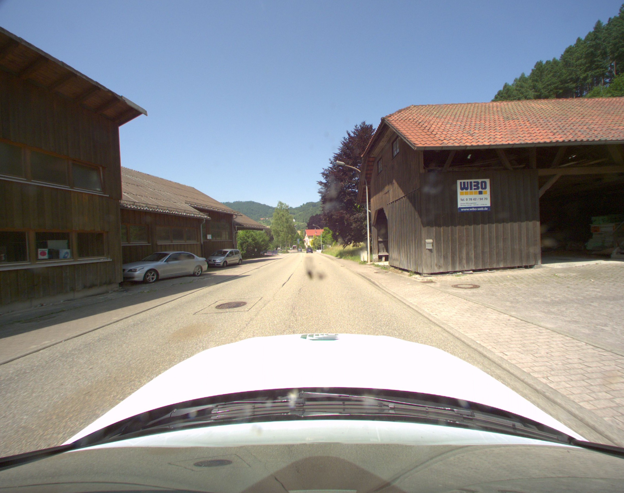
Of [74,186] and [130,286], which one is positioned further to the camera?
[130,286]

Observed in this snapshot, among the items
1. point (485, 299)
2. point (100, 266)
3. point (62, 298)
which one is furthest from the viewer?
point (100, 266)

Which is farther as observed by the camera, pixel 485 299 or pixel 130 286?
pixel 130 286

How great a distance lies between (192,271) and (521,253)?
1558 centimetres

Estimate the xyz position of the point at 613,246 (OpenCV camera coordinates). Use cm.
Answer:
(1359, 4, 1069)

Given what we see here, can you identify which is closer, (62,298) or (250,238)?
(62,298)

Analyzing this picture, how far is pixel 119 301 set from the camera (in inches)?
290

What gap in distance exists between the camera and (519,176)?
30.4 ft

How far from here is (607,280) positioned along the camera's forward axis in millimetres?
6843

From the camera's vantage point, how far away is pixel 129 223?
12.3 meters

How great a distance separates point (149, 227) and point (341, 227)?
1608cm

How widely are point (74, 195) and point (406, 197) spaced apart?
41.3ft

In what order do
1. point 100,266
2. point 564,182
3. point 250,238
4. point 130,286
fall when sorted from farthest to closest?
1. point 250,238
2. point 564,182
3. point 130,286
4. point 100,266

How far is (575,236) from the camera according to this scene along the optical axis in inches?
660

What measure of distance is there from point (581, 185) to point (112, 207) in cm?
2122

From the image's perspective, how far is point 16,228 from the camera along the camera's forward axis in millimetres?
6568

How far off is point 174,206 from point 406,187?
14.8 metres

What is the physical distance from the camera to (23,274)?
261 inches

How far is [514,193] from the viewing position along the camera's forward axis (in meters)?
9.29

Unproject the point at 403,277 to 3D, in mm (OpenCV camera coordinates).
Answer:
(3657, 1349, 9831)

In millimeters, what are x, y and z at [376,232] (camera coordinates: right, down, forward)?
(4507, -948, 17426)

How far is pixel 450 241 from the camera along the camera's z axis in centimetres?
932

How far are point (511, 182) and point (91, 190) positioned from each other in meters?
15.9
